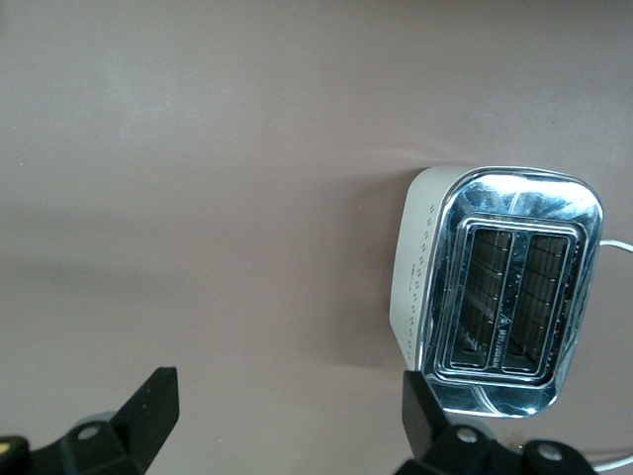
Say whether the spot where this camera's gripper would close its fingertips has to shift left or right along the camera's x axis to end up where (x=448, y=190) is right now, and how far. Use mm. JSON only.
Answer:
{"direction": "right", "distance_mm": 129}

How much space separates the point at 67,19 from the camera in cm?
47.9

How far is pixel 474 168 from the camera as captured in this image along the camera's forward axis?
351mm

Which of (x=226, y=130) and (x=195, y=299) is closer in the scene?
(x=226, y=130)

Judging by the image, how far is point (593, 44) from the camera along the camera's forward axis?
0.48 metres

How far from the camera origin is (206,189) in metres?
0.52

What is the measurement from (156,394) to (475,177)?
306 mm

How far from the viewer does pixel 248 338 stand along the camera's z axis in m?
0.56

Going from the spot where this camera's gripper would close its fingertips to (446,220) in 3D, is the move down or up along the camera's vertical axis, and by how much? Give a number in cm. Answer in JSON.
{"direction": "up", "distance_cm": 7.7}

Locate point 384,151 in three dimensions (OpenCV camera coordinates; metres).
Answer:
(0.087, -0.116, 0.509)

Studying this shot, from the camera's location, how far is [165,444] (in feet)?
1.96

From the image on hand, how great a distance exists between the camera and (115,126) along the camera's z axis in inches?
19.85

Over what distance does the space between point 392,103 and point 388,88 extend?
0.02m

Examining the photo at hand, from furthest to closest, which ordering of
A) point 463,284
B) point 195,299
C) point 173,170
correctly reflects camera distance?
1. point 195,299
2. point 173,170
3. point 463,284

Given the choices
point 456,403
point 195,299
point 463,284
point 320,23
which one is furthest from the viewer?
point 195,299

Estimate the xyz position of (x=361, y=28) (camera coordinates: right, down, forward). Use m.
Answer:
(0.053, -0.266, 0.479)

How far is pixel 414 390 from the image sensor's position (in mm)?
132

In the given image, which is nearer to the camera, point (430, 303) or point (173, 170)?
point (430, 303)

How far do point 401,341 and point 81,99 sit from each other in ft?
1.68

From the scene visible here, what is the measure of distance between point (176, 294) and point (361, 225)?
0.28m

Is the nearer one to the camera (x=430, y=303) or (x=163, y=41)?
(x=430, y=303)

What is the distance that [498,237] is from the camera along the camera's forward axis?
359 mm

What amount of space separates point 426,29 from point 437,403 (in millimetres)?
488

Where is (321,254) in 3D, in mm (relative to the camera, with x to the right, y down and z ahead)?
(4, 22, 537)

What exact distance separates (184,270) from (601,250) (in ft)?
1.94

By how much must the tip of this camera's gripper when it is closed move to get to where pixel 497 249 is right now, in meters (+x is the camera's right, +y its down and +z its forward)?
(0.180, -0.050, 0.200)

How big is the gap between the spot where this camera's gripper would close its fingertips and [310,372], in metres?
0.43
